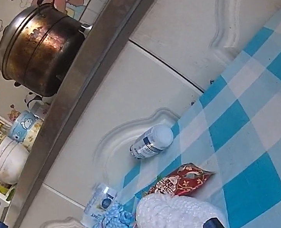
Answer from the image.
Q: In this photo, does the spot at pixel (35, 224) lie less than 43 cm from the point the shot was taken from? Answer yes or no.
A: No
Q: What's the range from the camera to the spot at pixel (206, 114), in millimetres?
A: Roughly 346 mm
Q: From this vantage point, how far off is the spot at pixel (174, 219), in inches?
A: Roughly 5.9 in
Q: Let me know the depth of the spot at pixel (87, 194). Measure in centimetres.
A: Roughly 55.4 cm
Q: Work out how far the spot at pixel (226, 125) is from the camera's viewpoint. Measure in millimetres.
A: Roughly 279 mm
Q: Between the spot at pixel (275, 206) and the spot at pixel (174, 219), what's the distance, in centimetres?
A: Roughly 7.9 cm
